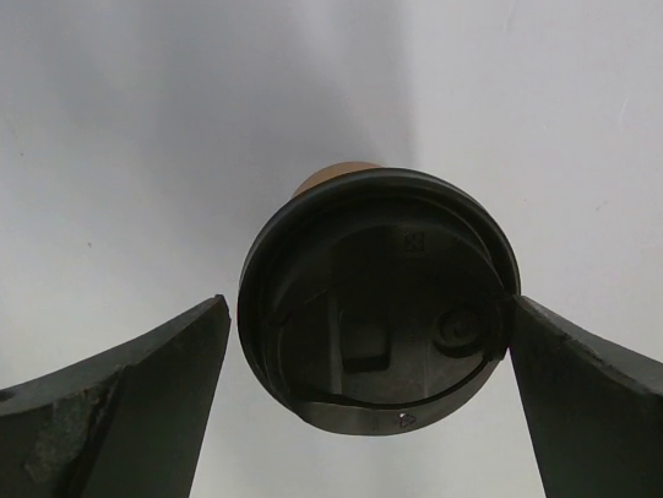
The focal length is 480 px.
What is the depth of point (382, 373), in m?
0.145
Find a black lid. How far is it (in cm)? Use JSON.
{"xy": [381, 277], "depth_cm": 13.3}
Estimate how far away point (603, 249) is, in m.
0.258
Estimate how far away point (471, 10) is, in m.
0.203
